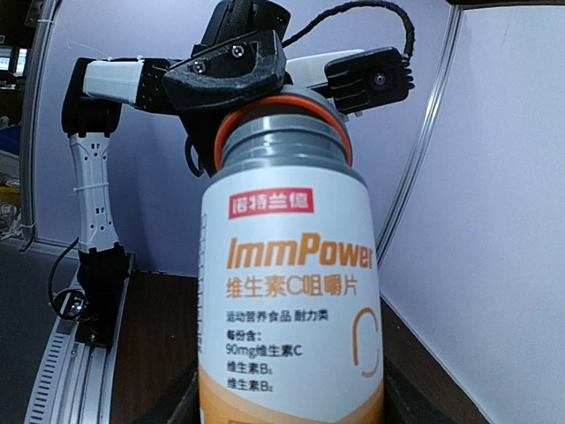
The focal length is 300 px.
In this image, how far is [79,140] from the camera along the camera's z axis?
1.235 feet

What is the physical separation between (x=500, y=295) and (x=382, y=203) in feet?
1.472

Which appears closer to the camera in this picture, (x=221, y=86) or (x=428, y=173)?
(x=221, y=86)

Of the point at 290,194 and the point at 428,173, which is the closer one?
the point at 290,194

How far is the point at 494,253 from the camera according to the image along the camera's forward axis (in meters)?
0.570

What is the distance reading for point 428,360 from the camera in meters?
0.612

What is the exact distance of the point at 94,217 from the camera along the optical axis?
41.3 centimetres

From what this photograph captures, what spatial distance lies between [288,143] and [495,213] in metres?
0.703

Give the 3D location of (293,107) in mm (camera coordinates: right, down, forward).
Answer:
(2, -34, 95)

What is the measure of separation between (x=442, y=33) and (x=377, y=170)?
48.4 centimetres

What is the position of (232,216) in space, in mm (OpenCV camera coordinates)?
(-13, 2, 69)

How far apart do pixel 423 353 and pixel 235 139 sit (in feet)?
2.483

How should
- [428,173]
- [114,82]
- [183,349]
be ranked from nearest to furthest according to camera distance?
1. [114,82]
2. [183,349]
3. [428,173]

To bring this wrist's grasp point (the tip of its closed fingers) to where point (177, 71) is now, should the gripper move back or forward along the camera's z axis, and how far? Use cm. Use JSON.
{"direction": "forward", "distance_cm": 3.6}

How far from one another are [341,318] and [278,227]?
24 millimetres

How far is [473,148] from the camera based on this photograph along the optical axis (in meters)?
0.664

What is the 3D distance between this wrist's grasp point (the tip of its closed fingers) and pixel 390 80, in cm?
16.9

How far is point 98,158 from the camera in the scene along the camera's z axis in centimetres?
40.9

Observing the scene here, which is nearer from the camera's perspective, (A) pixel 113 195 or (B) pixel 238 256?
(B) pixel 238 256

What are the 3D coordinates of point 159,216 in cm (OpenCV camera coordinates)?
(-30.2, 1.7, 66.6)

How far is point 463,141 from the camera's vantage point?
69.8 centimetres

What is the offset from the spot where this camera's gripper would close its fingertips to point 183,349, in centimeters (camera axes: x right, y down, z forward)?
(-19.0, 19.8, 38.9)

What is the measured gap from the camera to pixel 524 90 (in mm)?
517

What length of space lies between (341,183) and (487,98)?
802 mm

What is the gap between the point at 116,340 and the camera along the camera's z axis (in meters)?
0.440

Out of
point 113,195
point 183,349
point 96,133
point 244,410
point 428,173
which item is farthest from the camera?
point 428,173

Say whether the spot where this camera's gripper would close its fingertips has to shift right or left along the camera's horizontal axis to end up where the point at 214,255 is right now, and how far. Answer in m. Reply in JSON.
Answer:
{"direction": "left", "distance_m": 0.019}
